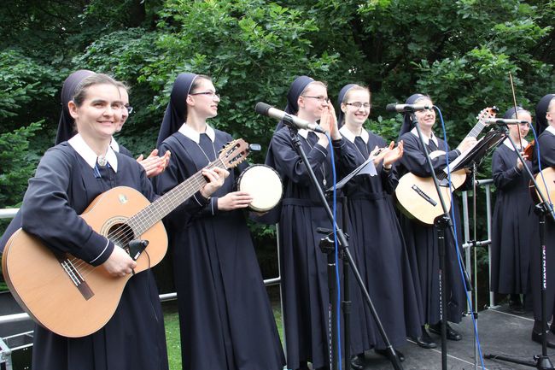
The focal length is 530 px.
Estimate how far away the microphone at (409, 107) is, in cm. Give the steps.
Edges: (386, 106), (434, 109)
Physical size across the view: about 33.4 cm
Apparent size = sqrt((434 - 386)^2 + (109 - 106)^2) = 48 px
Depth = focal length * physical size / apparent size = 530 * 33.4 / 48 = 368.8 cm
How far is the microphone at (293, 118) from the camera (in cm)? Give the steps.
Edges: (255, 105), (325, 133)
Physical size across the view: about 41.0 cm
Apparent size = sqrt((325 - 255)^2 + (133 - 105)^2) = 75 px
Depth = focal length * physical size / apparent size = 530 * 41.0 / 75 = 289.7 cm
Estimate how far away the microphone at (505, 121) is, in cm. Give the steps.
Edges: (484, 121), (531, 122)
Physical size across the view: about 34.5 cm
Apparent size = sqrt((531 - 484)^2 + (122 - 121)^2) = 47 px
Depth = focal length * physical size / apparent size = 530 * 34.5 / 47 = 389.0 cm
